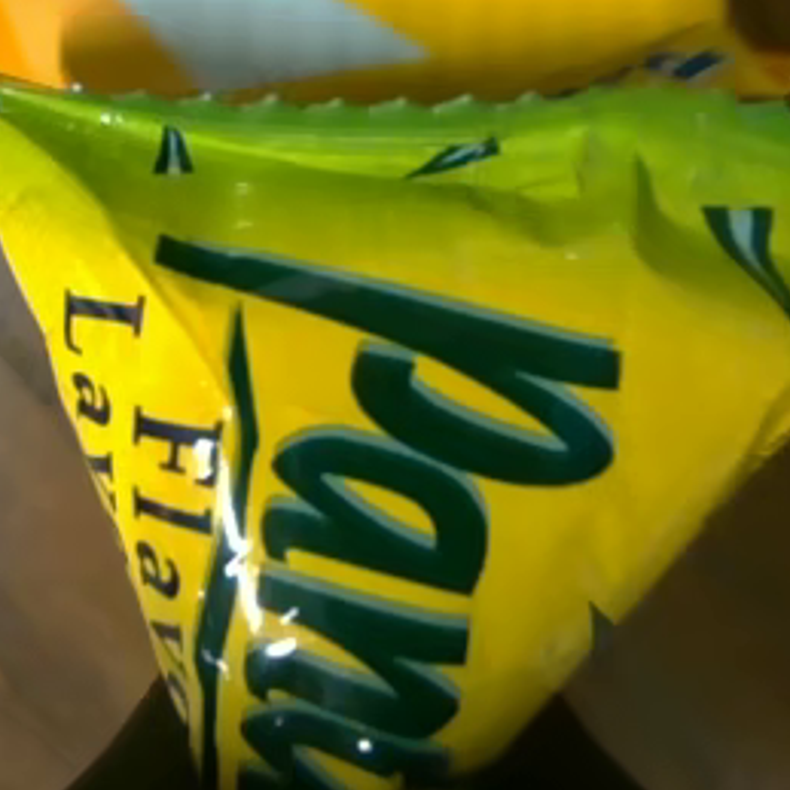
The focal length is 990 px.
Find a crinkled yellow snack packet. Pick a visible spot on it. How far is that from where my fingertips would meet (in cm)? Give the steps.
Where the fingertips would meet: pixel (333, 630), depth ≈ 9.5 cm
Crinkled yellow snack packet: pixel (449, 330), depth ≈ 5.3 cm
Forward = object depth - fingertip depth = 5.3 - 9.5 = -4.2 cm
Right of the fingertips ≈ 0.6 cm
Down from the fingertips ≈ -3.1 cm
Total distance = √(forward² + right² + down²) = √((-4.2)² + 0.6² + (-3.1)²) = 5.3 cm
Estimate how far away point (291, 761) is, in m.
0.061
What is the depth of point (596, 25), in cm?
6.1
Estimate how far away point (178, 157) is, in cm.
5.4
